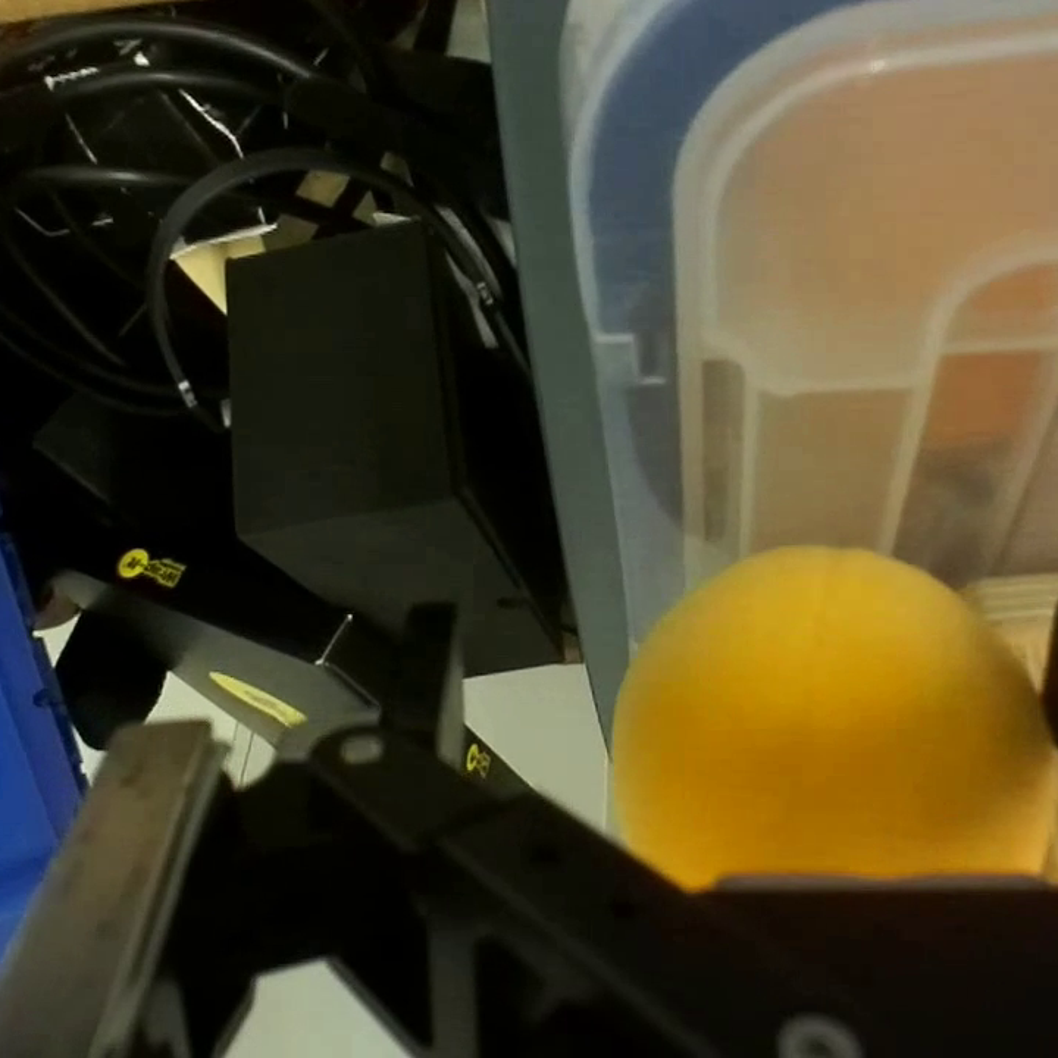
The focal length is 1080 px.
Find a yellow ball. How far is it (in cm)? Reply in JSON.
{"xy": [832, 719], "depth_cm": 14.5}
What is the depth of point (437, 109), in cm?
25.1
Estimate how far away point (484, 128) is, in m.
0.251
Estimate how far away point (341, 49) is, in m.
0.249
